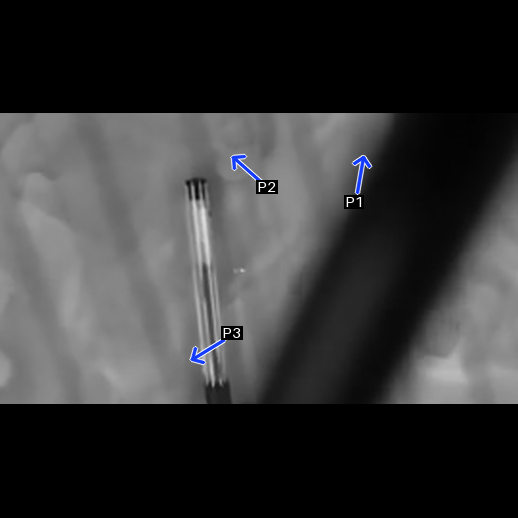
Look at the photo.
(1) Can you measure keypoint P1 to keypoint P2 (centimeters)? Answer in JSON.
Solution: {"estimate_cm": 5.0}
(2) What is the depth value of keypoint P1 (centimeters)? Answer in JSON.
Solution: {"estimate_cm": 33.8}
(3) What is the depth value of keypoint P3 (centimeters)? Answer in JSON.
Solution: {"estimate_cm": 35.4}
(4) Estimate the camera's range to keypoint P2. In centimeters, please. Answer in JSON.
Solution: {"estimate_cm": 33.8}
